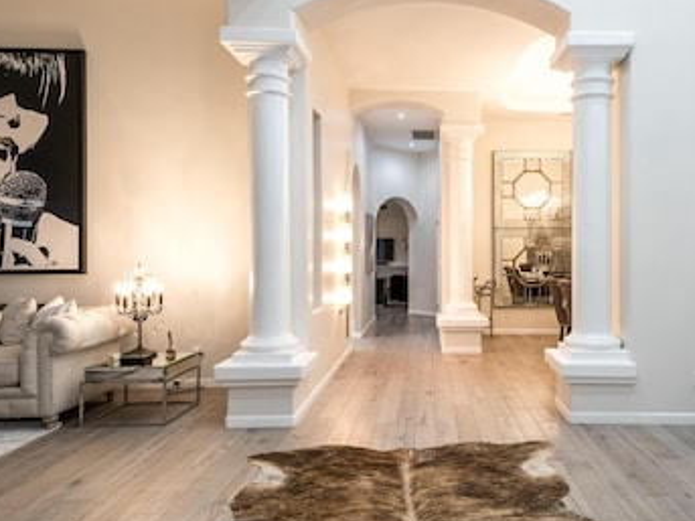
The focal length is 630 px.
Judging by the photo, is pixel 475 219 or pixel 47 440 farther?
pixel 475 219

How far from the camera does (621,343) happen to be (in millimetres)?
4258

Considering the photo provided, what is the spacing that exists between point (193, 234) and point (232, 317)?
0.80m

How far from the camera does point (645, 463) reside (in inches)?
133

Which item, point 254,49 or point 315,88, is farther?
point 315,88

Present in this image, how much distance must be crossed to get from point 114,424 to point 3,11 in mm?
3746

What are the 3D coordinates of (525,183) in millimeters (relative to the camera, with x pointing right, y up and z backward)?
(2711, 1167, -9207)

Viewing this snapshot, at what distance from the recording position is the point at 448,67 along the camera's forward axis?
6.74 meters

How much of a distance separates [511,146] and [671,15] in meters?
5.19

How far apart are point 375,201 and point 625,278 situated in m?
8.58

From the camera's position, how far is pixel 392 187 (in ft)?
43.1

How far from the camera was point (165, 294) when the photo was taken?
229 inches

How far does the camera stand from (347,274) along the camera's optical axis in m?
7.33

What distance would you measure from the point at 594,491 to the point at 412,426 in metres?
1.58

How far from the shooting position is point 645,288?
4115mm

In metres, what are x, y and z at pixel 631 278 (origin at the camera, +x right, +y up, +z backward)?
(1.98, -0.13, -4.15)

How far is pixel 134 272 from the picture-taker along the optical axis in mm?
5124

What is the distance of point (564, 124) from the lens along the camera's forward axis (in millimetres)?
9059

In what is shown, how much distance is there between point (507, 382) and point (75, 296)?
12.8ft

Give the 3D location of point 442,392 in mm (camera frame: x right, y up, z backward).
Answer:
(845, -1140, -5423)

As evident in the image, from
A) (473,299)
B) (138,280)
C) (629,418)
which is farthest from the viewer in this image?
(473,299)

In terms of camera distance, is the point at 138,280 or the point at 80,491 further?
the point at 138,280

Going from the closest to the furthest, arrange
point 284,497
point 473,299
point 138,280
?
point 284,497 < point 138,280 < point 473,299
